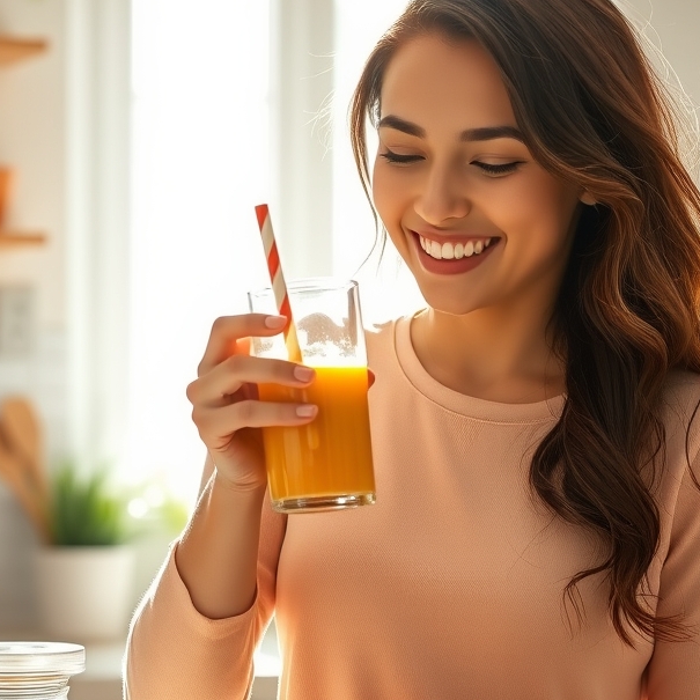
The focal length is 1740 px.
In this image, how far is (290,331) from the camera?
1470mm

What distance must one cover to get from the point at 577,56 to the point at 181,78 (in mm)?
2238

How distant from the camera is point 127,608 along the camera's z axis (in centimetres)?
343

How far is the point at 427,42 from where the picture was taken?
1.69 meters

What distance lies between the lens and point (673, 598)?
1.67m

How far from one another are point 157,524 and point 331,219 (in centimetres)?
80

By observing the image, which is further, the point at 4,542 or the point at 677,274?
the point at 4,542

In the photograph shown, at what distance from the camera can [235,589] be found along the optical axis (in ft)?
5.24

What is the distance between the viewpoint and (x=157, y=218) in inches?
149

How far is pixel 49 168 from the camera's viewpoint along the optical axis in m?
3.41

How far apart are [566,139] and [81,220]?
2193 millimetres

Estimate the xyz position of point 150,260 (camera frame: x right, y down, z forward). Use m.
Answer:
(-0.42, -0.19, 3.76)

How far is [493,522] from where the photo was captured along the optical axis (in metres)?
1.70

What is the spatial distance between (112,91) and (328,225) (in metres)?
0.54

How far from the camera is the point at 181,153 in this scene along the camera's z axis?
12.5ft

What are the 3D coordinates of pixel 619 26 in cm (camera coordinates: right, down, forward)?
(26, -32, 170)

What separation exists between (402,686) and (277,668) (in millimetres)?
1241

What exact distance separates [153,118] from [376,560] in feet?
7.38

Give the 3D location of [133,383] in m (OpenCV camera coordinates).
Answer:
(-0.46, 0.07, 3.73)

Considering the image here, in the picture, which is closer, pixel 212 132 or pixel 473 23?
pixel 473 23

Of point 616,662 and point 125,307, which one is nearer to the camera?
point 616,662
